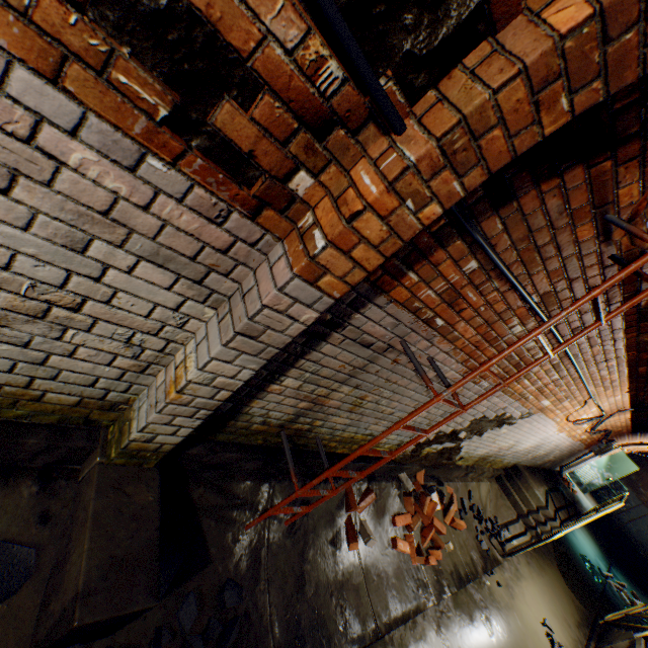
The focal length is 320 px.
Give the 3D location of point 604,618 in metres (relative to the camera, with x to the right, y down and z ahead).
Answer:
(6.34, 6.64, 7.32)

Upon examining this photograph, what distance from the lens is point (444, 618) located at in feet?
13.1

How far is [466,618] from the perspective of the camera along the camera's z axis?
4.29m

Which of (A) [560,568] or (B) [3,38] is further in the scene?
(A) [560,568]

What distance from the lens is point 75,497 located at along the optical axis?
5.91 feet

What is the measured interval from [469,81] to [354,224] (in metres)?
0.52

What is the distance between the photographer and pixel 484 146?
3.34ft

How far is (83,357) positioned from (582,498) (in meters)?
16.1

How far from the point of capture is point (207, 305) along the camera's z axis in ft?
4.87

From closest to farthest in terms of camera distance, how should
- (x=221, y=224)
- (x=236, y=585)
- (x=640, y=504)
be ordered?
(x=221, y=224) → (x=236, y=585) → (x=640, y=504)

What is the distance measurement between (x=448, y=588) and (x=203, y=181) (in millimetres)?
5407

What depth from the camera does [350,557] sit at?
3.30 metres

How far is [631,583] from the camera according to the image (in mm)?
12117

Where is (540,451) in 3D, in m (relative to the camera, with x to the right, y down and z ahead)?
(5.04, 2.96, 7.55)

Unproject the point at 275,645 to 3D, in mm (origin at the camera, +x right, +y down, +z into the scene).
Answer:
(-347, 2318, 2336)

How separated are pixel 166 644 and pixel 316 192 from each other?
264 cm

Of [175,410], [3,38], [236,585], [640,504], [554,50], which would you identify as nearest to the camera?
[3,38]

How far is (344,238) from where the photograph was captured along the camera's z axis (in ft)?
3.81

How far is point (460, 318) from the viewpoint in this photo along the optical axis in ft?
7.24

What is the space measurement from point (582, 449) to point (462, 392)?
9527 millimetres

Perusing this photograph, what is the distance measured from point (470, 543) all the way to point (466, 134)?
6409 millimetres

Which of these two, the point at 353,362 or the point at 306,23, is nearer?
the point at 306,23

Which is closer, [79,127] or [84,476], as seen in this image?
[79,127]
